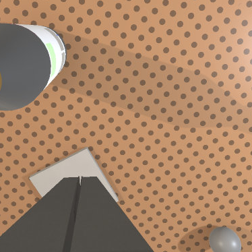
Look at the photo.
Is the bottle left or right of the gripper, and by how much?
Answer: 47 mm left
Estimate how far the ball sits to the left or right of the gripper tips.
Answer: 174 mm right
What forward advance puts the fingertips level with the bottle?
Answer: Approx. 66 mm
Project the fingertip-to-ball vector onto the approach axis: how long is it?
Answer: Approx. 185 mm
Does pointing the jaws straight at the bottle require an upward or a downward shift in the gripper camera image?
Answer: Up
